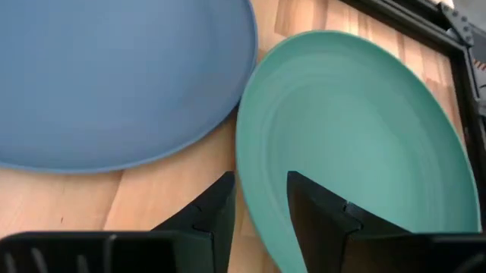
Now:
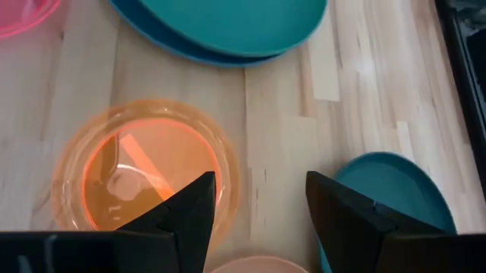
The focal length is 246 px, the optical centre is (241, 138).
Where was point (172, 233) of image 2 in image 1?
on the gripper
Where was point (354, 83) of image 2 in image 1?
hidden
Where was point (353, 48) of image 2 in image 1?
[331, 154]
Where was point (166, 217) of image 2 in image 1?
on the gripper
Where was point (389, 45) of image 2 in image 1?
[389, 156]
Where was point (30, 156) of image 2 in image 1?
out of view
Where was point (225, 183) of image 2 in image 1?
out of view
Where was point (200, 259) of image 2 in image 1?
on the gripper
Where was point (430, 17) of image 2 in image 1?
[452, 122]
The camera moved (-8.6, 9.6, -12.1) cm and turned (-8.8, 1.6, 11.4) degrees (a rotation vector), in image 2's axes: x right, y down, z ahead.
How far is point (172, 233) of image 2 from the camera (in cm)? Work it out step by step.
In image 1: it moves with the camera, so can't triangulate
Estimated depth ~ 5.6 cm
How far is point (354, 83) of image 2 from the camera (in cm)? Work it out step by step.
In image 1: hidden, so can't triangulate
Estimated depth ~ 34.4 cm
